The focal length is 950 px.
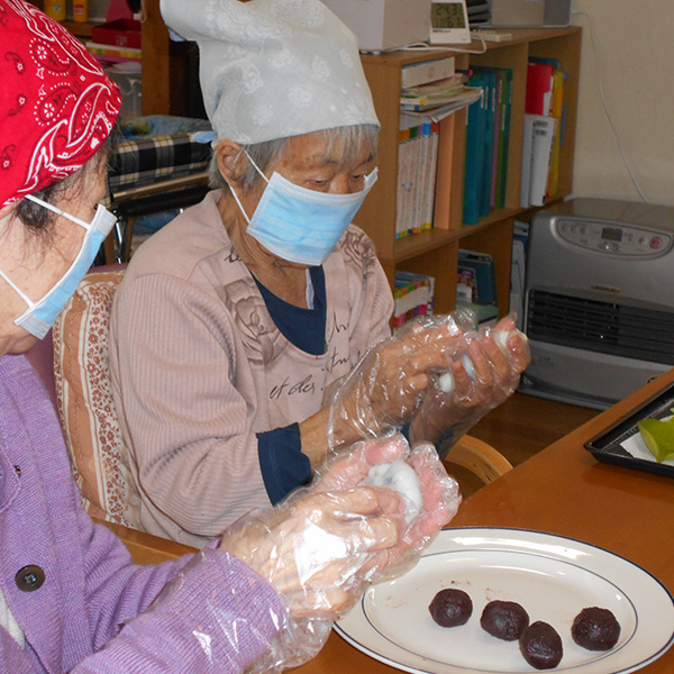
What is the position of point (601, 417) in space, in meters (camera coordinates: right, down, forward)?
(0.43, 0.13, 1.53)

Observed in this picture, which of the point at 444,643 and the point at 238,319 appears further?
the point at 238,319

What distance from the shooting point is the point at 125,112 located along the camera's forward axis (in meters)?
3.27

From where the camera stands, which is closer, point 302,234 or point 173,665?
point 173,665

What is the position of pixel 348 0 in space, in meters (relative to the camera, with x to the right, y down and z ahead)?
(0.03, -0.88, 2.48)

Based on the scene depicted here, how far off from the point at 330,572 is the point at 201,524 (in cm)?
56

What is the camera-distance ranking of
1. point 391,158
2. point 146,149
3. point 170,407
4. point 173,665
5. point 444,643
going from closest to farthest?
1. point 173,665
2. point 444,643
3. point 170,407
4. point 146,149
5. point 391,158

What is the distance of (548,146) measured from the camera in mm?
3273

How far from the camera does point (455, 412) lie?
1520 millimetres

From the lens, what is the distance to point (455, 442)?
62.6 inches

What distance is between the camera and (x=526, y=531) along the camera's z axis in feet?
3.79

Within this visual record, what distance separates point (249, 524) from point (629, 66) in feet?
9.51

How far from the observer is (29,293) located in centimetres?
85

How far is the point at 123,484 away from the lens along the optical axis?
145cm

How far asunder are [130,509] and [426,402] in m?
0.49

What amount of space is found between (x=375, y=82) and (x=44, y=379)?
1419 millimetres

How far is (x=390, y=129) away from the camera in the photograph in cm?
255

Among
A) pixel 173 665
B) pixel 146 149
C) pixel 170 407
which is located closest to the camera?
pixel 173 665

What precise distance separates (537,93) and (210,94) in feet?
6.97

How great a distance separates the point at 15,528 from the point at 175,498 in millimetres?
340

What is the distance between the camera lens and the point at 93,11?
3.58 metres

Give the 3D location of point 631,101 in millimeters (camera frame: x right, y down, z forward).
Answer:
(1039, -829, 3330)

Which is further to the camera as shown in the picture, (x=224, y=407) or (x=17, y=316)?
(x=224, y=407)
